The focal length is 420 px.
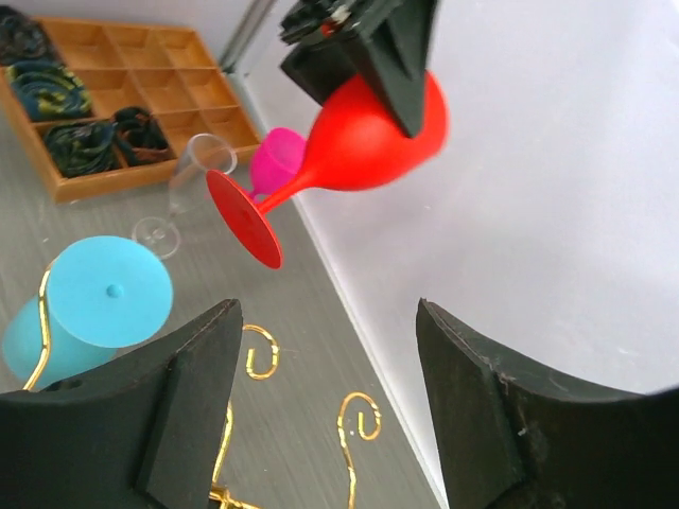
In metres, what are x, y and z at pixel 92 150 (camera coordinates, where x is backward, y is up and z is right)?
(-0.522, 0.138, -0.304)

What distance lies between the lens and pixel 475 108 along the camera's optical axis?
0.568 meters

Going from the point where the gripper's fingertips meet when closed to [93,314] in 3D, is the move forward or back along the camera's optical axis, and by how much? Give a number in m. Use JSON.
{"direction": "forward", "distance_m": 0.107}

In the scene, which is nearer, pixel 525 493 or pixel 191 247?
pixel 525 493

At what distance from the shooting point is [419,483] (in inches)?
27.98

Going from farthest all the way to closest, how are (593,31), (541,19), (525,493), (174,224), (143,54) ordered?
1. (143,54)
2. (174,224)
3. (541,19)
4. (593,31)
5. (525,493)

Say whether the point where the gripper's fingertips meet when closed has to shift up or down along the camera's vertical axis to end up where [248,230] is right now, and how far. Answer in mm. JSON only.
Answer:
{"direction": "up", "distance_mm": 36}

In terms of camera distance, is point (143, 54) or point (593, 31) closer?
point (593, 31)

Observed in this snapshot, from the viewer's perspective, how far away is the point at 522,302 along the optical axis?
58.0 centimetres

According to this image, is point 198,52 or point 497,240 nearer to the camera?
point 497,240

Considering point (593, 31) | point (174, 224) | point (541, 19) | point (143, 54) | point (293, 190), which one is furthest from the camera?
point (143, 54)

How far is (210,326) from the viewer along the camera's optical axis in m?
0.115

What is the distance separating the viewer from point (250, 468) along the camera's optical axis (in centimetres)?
55.2

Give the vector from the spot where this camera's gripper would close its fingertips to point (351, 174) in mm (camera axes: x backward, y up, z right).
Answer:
(-141, 77, 15)

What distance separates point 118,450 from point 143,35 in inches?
32.12

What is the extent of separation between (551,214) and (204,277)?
49.0 cm

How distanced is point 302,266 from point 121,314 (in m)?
0.494

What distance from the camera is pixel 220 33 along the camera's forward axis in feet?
2.648

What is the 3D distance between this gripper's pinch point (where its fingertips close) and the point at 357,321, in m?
0.639

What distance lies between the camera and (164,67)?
2.253ft

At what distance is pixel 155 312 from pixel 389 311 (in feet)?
1.677

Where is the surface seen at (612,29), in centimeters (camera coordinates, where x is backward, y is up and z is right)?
(-45.5, 25.4, 30.8)

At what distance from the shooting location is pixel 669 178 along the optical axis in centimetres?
44.7

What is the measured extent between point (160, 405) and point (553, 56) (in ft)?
1.896

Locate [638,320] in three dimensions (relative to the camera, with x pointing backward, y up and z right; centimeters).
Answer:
(-49.2, -7.3, 36.3)

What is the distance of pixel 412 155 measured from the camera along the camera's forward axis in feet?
0.987

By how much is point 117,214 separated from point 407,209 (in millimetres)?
434
